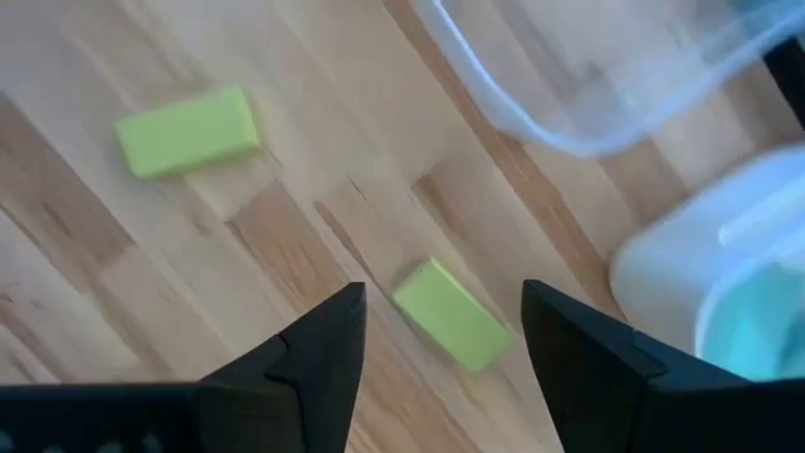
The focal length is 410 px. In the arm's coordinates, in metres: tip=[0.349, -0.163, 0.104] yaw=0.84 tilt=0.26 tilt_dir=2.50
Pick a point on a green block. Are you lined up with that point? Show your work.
Green block: at (432, 296)
Where the gripper would land: (434, 240)
Gap right in the image ≈ -0.001 m
Gap up in the image ≈ -0.027 m
Image right, in the arm's axes = (cos(yaw), sin(yaw)) = (cos(0.84), sin(0.84)) = (0.667, 0.745)
Image up, in the arm's axes = (-sin(yaw), cos(yaw)) = (-0.745, 0.667)
Move = gap right * image right + gap up * image up = -0.001 * (0.667, 0.745) + (-0.027) * (-0.745, 0.667) = (0.019, -0.019) m
New position = tip + move = (0.349, -0.163) + (0.019, -0.019) = (0.368, -0.182) m
Length of the move = sqrt(0.019^2 + (-0.019)^2) = 0.027 m
Lined up (within 0.02 m)? 0.027 >= 0.02, so no
